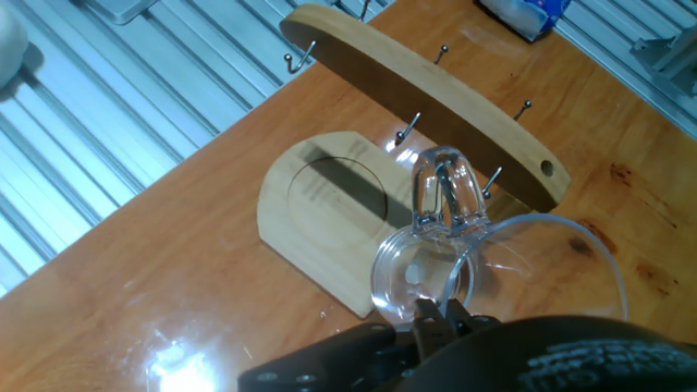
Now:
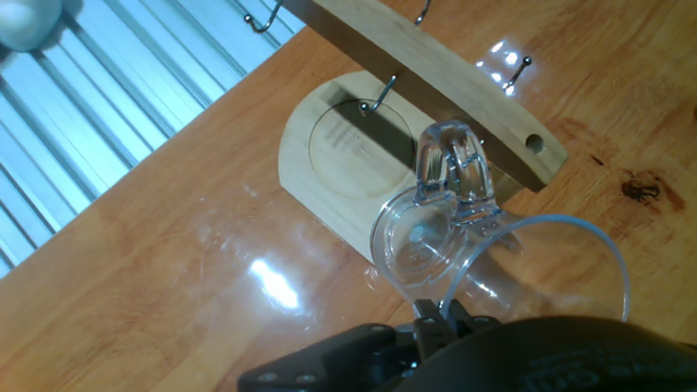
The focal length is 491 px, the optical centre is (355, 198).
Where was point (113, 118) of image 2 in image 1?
[75, 172]
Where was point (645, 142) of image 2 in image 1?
[577, 196]
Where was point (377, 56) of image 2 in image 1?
[407, 93]
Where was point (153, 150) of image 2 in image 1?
[120, 206]
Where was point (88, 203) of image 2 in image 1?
[43, 262]
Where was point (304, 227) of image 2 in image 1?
[285, 279]
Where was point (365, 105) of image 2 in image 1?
[340, 162]
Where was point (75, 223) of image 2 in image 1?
[26, 285]
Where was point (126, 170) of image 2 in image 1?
[90, 227]
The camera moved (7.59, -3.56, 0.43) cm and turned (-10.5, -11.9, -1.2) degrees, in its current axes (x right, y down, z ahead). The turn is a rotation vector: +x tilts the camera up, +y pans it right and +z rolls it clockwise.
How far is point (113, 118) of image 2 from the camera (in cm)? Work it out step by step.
In image 1: (75, 172)
Lens distortion: small
With the camera's turn undone = (75, 172) rotated by (10.5, 11.9, 1.2) degrees = (194, 82)
Disparity in x = 194 - 113 = 81 px
Pixels from centre = 194 - 355 = -161 px
Depth = (focal length · move right - pixels from centre · move ahead) / disparity = (491 · 7.59 - (-161) · 0.43) / 81 = (3726.69 - (-69.23)) / 81 = 3795.92 / 81 = 46.9 cm
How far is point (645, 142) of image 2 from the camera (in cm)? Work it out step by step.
In image 1: (577, 196)
Lens distortion: small
With the camera's turn undone = (577, 196) rotated by (10.5, 11.9, 1.2) degrees = (722, 105)
Disparity in x = 722 - 645 = 77 px
Pixels from centre = 722 - 355 = 367 px
Depth = (focal length · move right - pixels from centre · move ahead) / disparity = (491 · 7.59 - 367 · 0.43) / 77 = (3726.69 - 157.81) / 77 = 3568.88 / 77 = 46.3 cm
